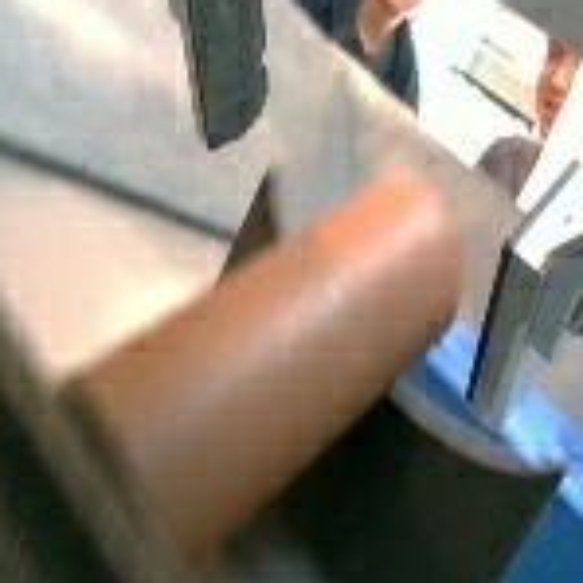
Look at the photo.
excess range of the spot at column 307, row 514 relative to the spot at column 181, row 463	76 mm
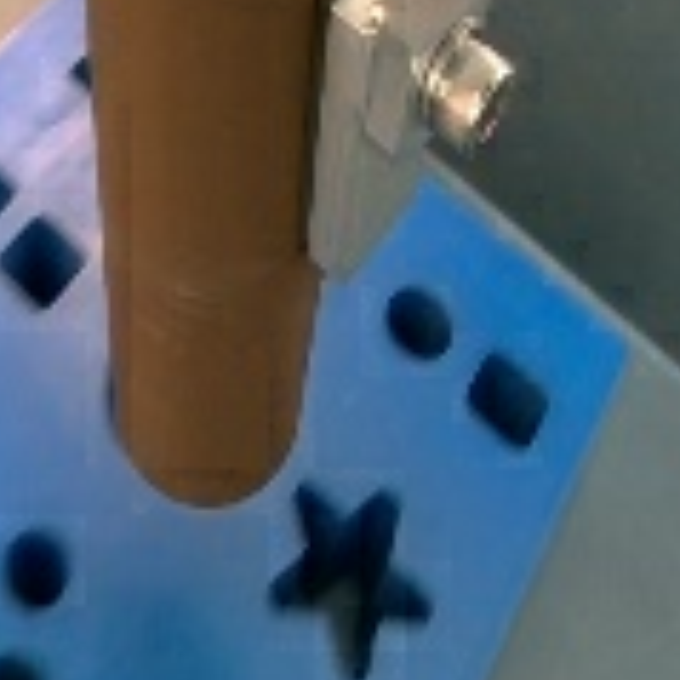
excess range of the spot at column 334, row 454 relative to the spot at column 414, row 20	168 mm
